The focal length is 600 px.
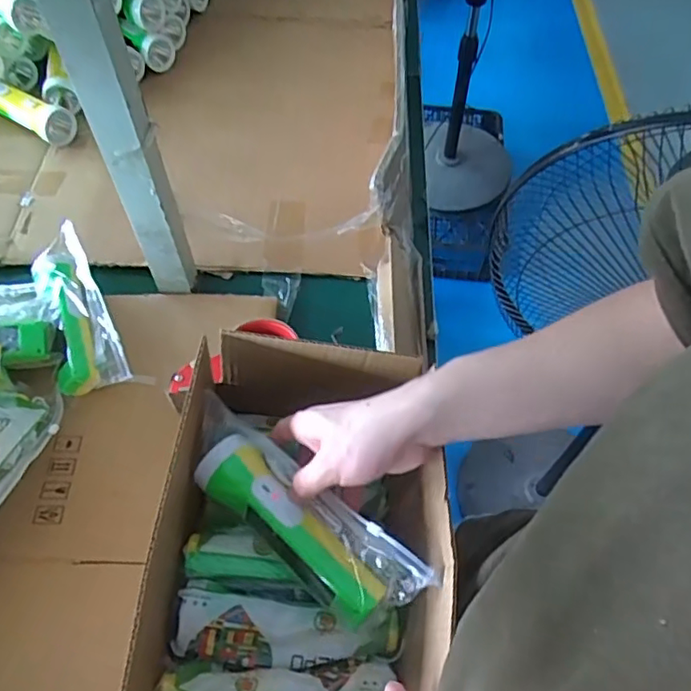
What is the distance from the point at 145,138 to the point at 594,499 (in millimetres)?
487

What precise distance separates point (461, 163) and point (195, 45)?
2.910 ft

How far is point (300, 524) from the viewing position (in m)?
0.439

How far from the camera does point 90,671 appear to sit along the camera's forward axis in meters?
0.511

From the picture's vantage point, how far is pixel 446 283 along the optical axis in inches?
64.47

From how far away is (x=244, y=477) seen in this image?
1.494 feet

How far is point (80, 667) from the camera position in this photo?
0.510 m

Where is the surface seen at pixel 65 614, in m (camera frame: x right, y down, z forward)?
(-0.247, 0.237, 0.529)

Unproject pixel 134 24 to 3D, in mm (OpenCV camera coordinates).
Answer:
(-317, -482, 900)

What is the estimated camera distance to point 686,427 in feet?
0.708

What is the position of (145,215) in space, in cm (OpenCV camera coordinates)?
(-20.2, -13.2, 60.5)

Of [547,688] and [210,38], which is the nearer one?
[547,688]

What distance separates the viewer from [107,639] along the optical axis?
0.524 meters

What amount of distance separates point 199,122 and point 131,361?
41.4cm

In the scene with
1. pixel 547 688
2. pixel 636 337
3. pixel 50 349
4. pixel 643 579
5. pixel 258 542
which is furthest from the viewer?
pixel 50 349

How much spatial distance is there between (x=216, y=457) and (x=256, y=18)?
2.827ft

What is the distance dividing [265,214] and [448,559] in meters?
0.514

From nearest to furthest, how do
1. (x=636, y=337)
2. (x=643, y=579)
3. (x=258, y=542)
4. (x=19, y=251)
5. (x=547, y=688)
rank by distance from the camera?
1. (x=643, y=579)
2. (x=547, y=688)
3. (x=636, y=337)
4. (x=258, y=542)
5. (x=19, y=251)

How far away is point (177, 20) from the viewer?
3.167ft

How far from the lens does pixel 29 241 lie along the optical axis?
2.526 ft

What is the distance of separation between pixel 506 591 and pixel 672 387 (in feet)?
0.428

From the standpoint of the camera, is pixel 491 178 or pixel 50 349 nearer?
pixel 50 349

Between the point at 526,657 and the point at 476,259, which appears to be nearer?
the point at 526,657
